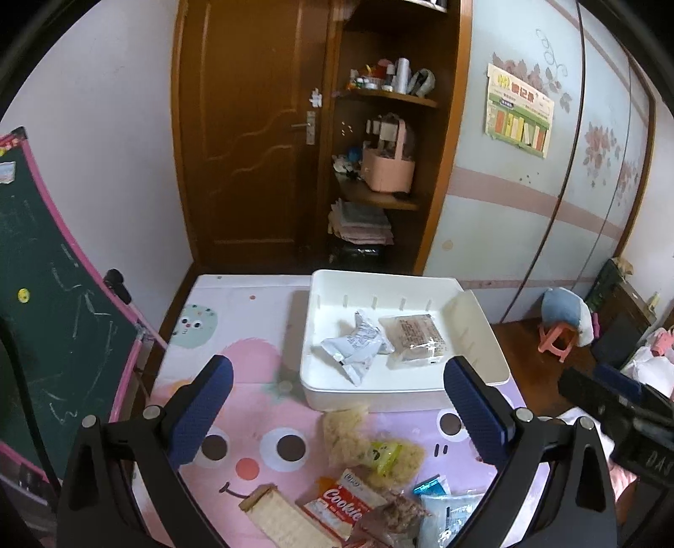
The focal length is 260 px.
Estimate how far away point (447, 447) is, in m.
0.31
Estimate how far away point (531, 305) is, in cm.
140.9
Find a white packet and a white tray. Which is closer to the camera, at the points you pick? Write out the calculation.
White packet: pixel (354, 350), depth ≈ 39.2 cm
White tray: pixel (338, 294), depth ≈ 51.5 cm
Comparison: 39.2 < 51.5
Closer: white packet
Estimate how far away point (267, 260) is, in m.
1.73
